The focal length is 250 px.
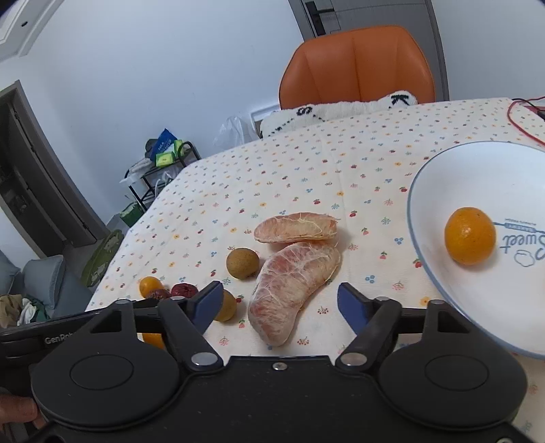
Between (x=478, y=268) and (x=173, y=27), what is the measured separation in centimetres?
187.8

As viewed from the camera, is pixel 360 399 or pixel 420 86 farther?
pixel 420 86

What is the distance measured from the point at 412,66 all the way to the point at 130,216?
212.1 centimetres

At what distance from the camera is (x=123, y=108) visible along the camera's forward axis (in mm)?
1569

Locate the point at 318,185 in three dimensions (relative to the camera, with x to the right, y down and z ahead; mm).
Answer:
(43, -45, 280)

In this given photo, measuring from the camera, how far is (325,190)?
0.877 feet

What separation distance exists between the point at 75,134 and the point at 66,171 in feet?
1.283

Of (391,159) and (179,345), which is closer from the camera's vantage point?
(179,345)

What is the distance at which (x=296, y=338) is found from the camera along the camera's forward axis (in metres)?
0.157

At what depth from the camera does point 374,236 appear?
198mm

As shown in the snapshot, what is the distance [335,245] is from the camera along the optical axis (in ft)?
0.641

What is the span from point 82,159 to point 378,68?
259.8 cm

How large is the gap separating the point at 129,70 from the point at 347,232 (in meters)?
1.999

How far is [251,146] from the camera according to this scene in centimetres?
45.6

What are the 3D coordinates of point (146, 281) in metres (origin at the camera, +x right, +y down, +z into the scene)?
(-0.131, 0.055, 0.221)

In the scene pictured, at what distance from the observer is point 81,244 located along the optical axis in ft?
7.821

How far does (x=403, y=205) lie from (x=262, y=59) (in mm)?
1535

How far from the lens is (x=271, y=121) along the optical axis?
0.736 m

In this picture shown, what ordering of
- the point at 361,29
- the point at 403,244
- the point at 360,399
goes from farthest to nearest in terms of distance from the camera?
the point at 361,29, the point at 403,244, the point at 360,399

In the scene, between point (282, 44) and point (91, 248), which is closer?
point (282, 44)

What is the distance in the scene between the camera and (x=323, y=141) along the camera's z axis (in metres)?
0.367

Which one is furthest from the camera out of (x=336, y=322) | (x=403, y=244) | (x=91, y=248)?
(x=91, y=248)

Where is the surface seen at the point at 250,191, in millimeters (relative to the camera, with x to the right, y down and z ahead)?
(-38, -45, 325)
